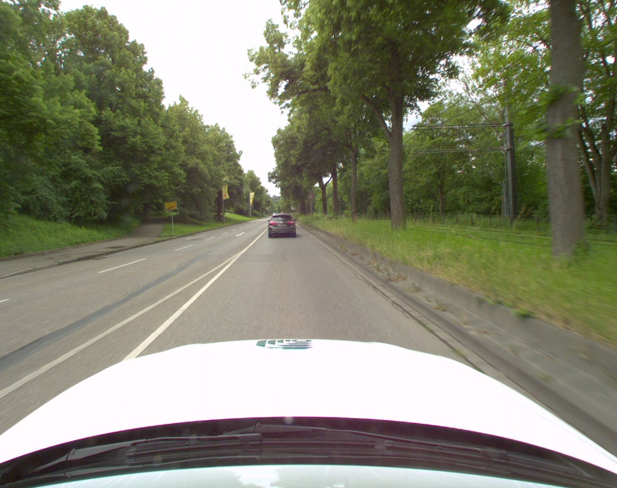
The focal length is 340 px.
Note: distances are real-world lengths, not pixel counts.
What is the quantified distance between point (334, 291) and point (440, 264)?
6.77 feet

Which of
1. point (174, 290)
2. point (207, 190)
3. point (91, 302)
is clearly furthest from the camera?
point (207, 190)

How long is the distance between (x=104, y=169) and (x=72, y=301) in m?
19.9

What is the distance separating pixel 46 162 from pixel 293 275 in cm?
1448

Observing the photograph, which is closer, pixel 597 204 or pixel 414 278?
pixel 414 278

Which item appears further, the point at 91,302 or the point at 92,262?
the point at 92,262

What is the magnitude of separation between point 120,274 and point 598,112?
93.3ft

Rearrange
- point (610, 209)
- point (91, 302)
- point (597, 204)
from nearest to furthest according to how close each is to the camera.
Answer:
point (91, 302) < point (597, 204) < point (610, 209)

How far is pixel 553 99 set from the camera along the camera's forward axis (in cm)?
552

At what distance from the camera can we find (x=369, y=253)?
9991 mm

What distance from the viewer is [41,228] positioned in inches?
694

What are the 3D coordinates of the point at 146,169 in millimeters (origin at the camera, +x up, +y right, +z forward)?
(6235, -13844, 27217)

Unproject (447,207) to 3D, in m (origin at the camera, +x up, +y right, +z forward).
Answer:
(4.03, 14.86, 38.13)

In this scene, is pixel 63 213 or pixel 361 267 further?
pixel 63 213

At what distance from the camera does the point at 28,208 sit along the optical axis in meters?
22.5

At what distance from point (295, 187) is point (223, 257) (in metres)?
59.9

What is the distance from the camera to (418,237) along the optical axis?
988cm

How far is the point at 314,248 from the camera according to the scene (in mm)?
14588

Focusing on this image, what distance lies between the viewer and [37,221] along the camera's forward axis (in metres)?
19.8

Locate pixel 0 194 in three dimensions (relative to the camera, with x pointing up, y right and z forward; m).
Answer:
(2.30, -14.76, 14.84)

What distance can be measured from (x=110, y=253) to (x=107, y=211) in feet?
45.6

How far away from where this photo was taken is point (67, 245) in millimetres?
17134

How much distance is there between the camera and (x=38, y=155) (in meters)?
14.3
